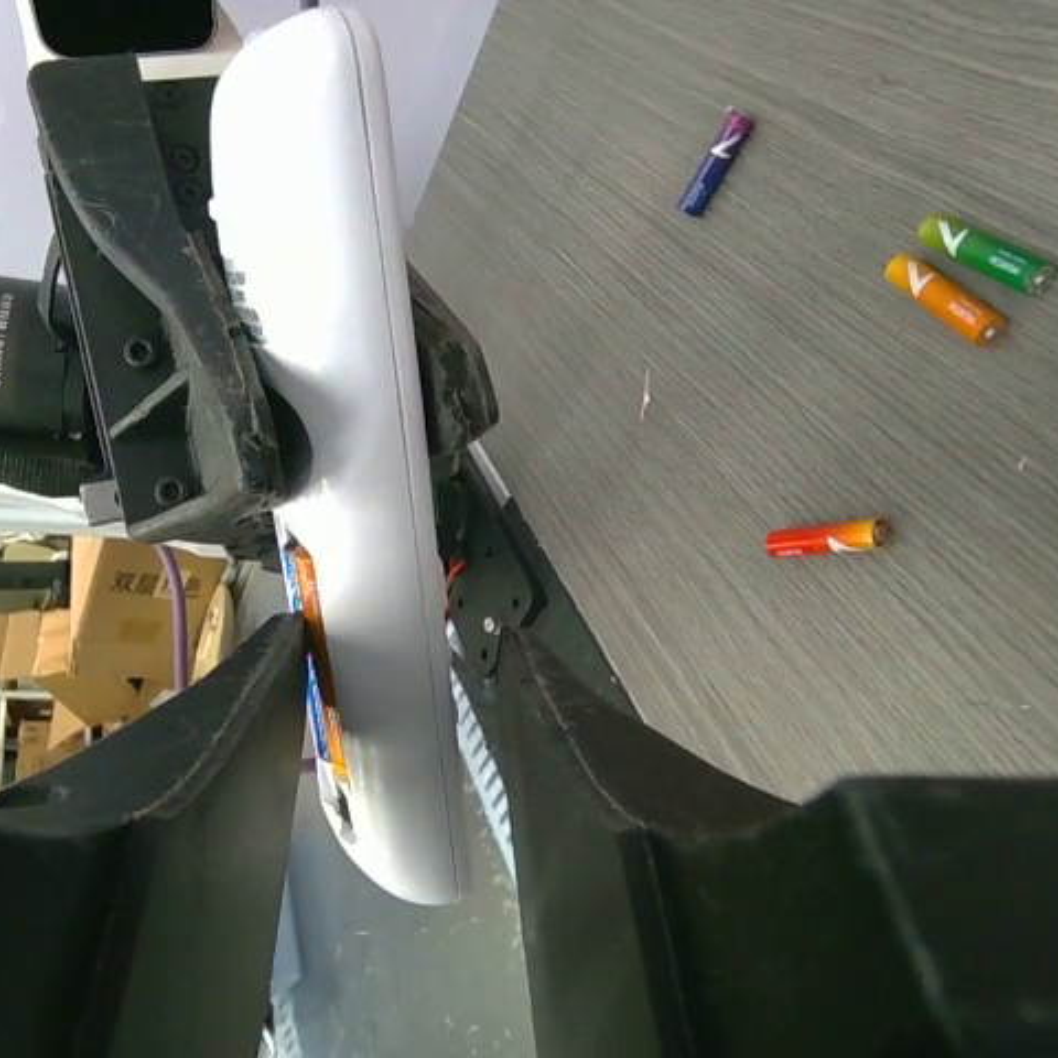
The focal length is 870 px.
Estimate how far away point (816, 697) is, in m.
0.298
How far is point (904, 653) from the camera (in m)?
0.272
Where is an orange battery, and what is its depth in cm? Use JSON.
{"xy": [915, 276], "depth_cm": 27.1}
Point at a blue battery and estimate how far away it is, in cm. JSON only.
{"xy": [735, 131], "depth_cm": 35.0}
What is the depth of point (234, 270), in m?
0.125
